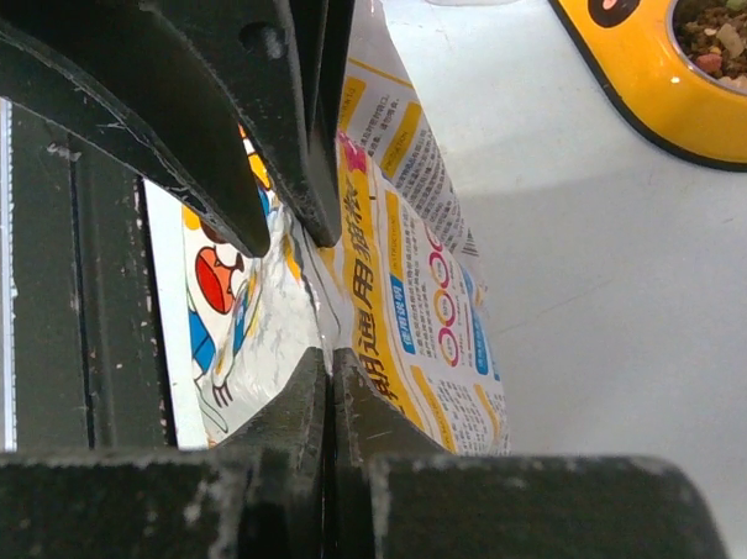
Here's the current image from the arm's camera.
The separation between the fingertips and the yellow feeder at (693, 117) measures 44 centimetres.
